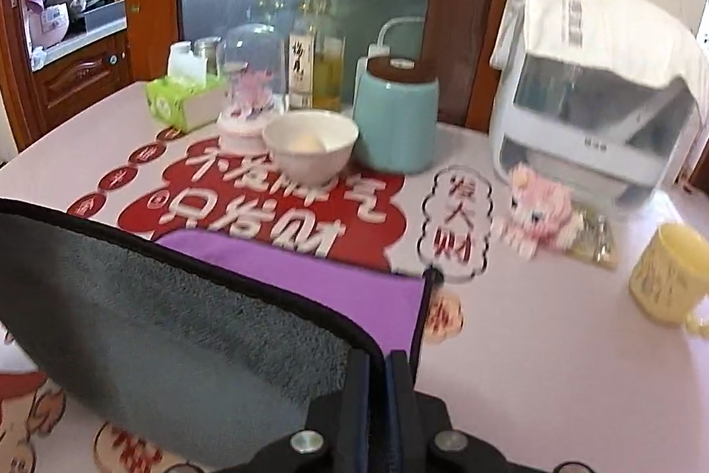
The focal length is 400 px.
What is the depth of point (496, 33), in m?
0.55
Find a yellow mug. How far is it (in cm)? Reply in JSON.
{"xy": [678, 268], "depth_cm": 32.5}
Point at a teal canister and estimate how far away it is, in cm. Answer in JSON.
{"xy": [397, 92], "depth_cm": 44.2}
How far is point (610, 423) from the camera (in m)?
0.28
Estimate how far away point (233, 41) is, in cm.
44.1
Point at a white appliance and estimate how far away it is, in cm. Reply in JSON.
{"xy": [605, 86], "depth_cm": 40.3}
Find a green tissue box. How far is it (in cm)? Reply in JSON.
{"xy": [184, 104], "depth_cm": 52.8}
